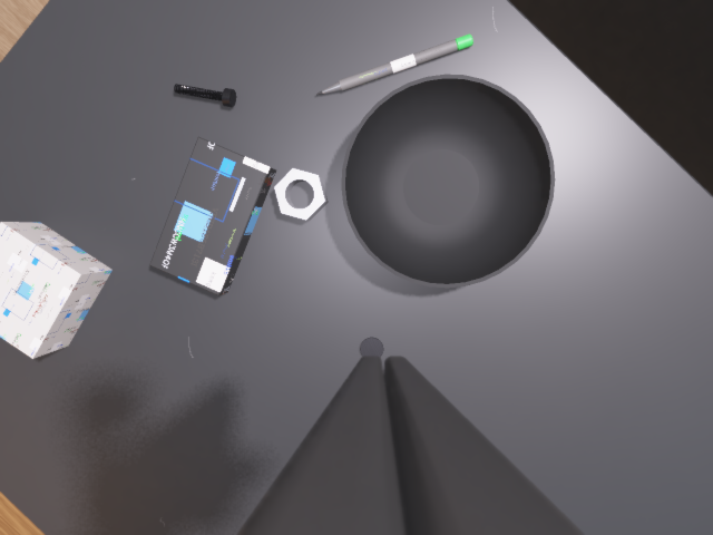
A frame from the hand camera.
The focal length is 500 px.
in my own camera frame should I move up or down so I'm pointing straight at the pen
up
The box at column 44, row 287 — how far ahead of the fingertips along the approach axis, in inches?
approx. 10.5 inches
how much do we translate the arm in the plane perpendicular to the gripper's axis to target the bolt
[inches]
left: 5.1 inches, then up: 2.7 inches
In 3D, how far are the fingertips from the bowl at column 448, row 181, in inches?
approx. 12.2 inches
